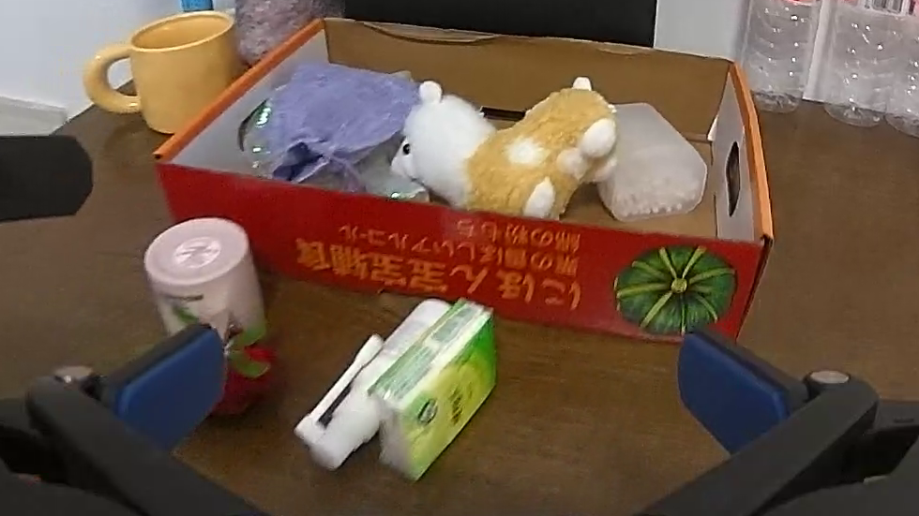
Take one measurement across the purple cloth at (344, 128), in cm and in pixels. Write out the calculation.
Actual span: about 8.0 cm
Endpoints: (270, 114), (393, 138)
Span in pixels = sqrt((393 - 270)^2 + (138 - 114)^2) = 125 px
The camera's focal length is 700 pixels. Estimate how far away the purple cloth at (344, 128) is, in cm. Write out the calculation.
Depth = focal length * actual span / span in pixels = 700 * 8.0 / 125 = 44.8 cm
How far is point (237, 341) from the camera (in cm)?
31.9
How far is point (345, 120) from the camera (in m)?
0.432
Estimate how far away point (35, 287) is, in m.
0.386
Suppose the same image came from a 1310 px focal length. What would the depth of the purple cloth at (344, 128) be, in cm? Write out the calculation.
Depth = focal length * actual span / span in pixels = 1310 * 8.0 / 125 = 83.8 cm
